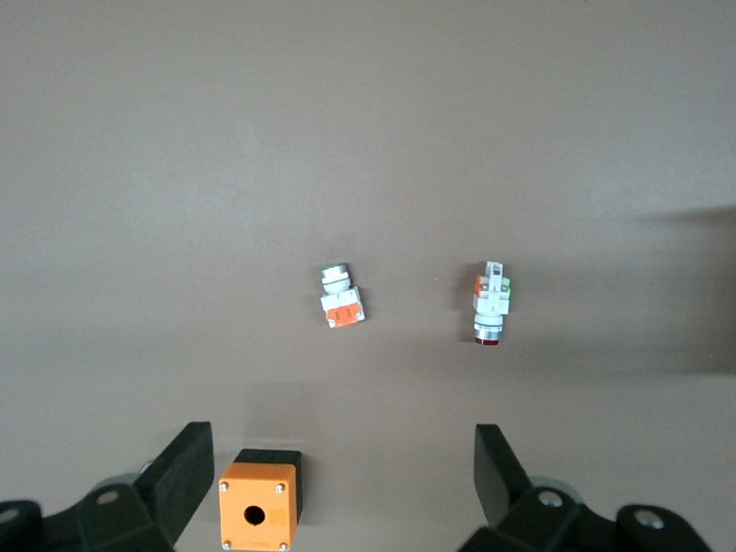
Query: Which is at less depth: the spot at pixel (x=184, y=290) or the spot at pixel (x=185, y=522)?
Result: the spot at pixel (x=185, y=522)
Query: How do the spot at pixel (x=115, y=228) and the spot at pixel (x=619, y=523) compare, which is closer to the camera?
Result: the spot at pixel (x=619, y=523)
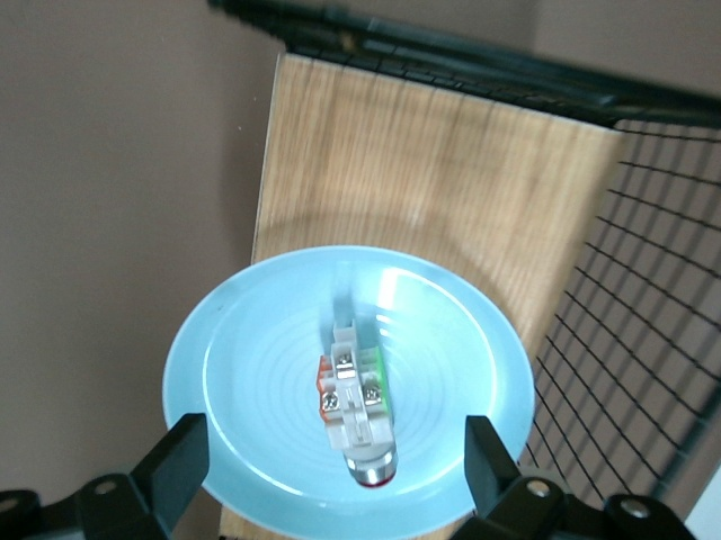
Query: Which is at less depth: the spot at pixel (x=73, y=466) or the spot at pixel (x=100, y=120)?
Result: the spot at pixel (x=100, y=120)
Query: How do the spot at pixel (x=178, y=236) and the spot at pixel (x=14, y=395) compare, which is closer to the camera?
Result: the spot at pixel (x=178, y=236)
